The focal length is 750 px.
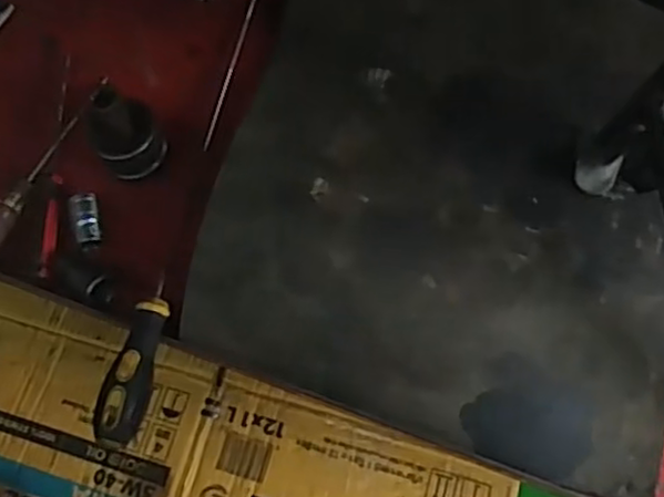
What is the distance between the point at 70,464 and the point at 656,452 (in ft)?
1.475

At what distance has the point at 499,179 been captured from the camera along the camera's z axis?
1.785 feet

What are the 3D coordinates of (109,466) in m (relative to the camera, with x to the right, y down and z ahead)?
(-0.187, 0.184, 0.624)

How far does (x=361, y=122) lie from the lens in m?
0.565

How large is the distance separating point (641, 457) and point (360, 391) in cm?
17.5

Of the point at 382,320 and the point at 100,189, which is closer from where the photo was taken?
the point at 382,320

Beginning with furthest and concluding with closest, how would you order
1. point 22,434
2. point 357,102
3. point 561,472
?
point 22,434, point 357,102, point 561,472

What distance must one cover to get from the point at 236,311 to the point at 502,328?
17.3 cm

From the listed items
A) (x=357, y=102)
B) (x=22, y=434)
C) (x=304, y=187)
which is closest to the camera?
(x=304, y=187)

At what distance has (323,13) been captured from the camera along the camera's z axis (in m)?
0.599

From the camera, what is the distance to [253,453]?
621 millimetres

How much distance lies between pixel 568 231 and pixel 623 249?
3.8cm

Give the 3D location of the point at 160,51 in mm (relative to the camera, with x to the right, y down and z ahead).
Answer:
(-143, -165, 615)

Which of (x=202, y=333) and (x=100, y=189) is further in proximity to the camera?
(x=100, y=189)

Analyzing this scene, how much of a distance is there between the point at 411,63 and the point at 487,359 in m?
0.245

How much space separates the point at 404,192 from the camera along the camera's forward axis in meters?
0.534

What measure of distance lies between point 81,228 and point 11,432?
22.8cm

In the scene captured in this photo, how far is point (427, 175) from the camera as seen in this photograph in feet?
1.792

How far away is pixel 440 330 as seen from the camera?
0.489 m

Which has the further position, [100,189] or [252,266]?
[100,189]

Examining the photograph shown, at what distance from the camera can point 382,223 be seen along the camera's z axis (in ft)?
1.695

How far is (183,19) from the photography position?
61.8 cm

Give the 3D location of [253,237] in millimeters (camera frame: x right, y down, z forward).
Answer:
(-53, -7, 497)
